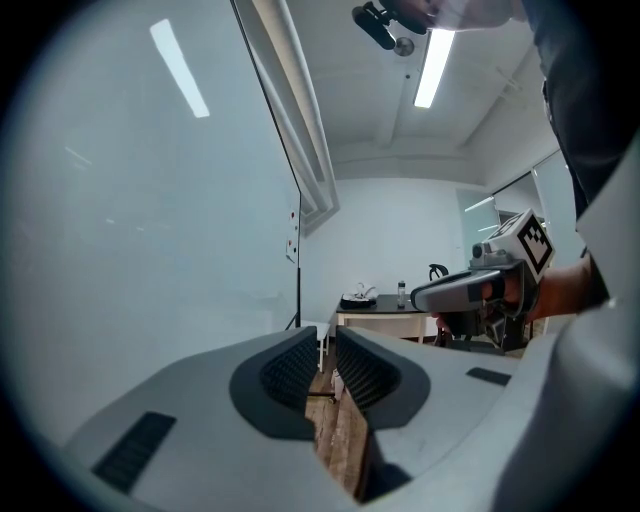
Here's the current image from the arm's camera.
<question>Between the spot at pixel column 387, row 324 and the spot at pixel column 245, row 240, which is nearer the lens?</question>
<answer>The spot at pixel column 245, row 240</answer>
<question>Between the spot at pixel column 219, row 234 and the spot at pixel column 253, row 127, which is nearer the lens?</question>
<answer>The spot at pixel column 219, row 234</answer>
<question>Between the spot at pixel column 419, row 220 and the spot at pixel column 312, row 151, which is nearer the lens?</question>
<answer>The spot at pixel column 419, row 220</answer>
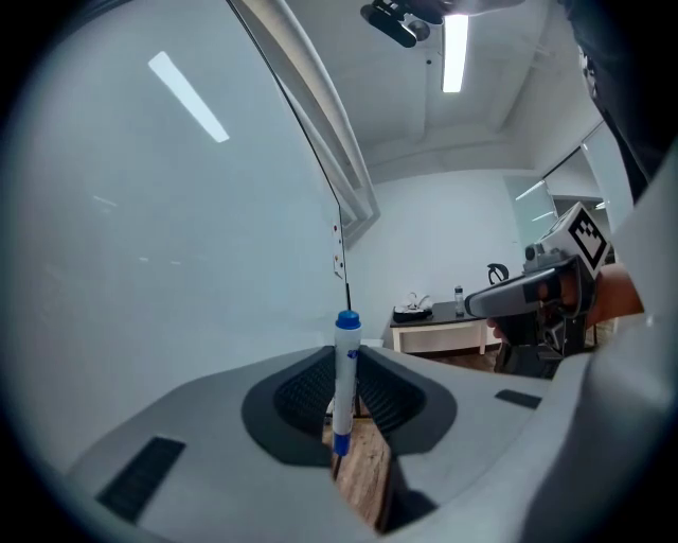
<question>Between the spot at pixel column 291, row 160 and the spot at pixel column 345, row 248, which is nearer the lens?</question>
<answer>The spot at pixel column 291, row 160</answer>
<question>Between the spot at pixel column 280, row 311 and the spot at pixel column 405, row 208, which is nearer the lens?</question>
<answer>The spot at pixel column 280, row 311</answer>
<question>Between the spot at pixel column 392, row 192 and the spot at pixel column 460, row 222, which is nearer the lens?</question>
<answer>The spot at pixel column 460, row 222</answer>
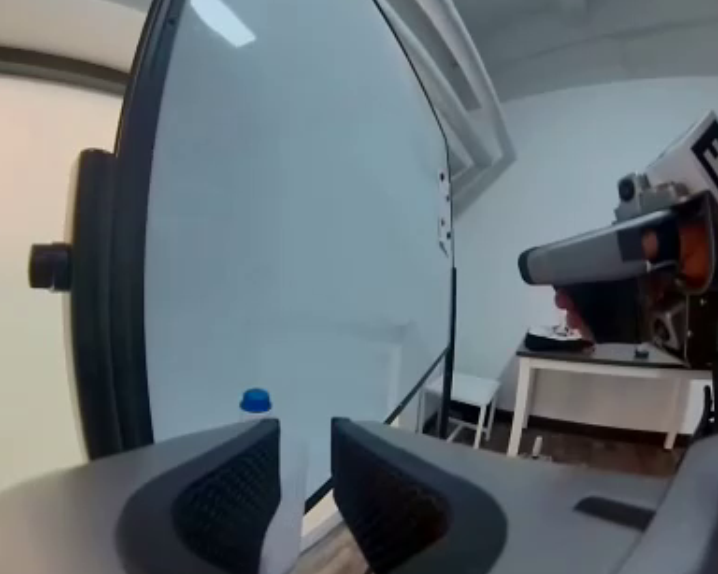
<question>Between the spot at pixel column 201, row 34 and the spot at pixel column 315, row 363, which is nearer the lens?</question>
<answer>The spot at pixel column 201, row 34</answer>
<question>Between the spot at pixel column 447, row 51 and the spot at pixel column 210, row 152, which is nearer the lens?</question>
<answer>The spot at pixel column 210, row 152</answer>
<question>Between the spot at pixel column 242, row 172 and the spot at pixel column 199, row 279, which is nearer the lens?</question>
<answer>The spot at pixel column 199, row 279</answer>
